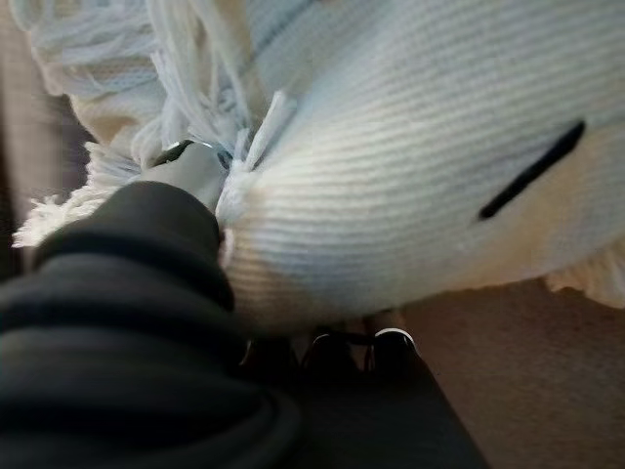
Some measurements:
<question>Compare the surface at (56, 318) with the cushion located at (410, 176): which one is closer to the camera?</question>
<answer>the surface at (56, 318)</answer>
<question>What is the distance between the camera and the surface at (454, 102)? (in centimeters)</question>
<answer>about 6.0 cm</answer>
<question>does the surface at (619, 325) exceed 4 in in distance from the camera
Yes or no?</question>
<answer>yes</answer>
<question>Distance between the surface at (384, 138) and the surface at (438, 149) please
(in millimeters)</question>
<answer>about 11 mm</answer>
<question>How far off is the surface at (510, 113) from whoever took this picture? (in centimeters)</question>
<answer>about 5.8 cm</answer>
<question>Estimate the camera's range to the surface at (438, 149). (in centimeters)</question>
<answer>about 6.1 cm</answer>
